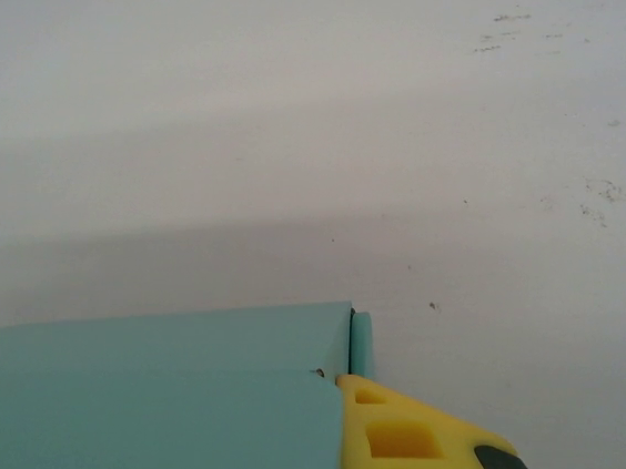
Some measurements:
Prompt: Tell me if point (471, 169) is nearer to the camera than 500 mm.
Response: yep

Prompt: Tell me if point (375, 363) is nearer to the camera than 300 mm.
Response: yep

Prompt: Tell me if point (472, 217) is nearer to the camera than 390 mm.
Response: yep

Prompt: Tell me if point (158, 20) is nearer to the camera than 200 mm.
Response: nope

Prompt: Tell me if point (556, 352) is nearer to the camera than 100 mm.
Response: nope

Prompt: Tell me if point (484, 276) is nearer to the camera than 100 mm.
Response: nope

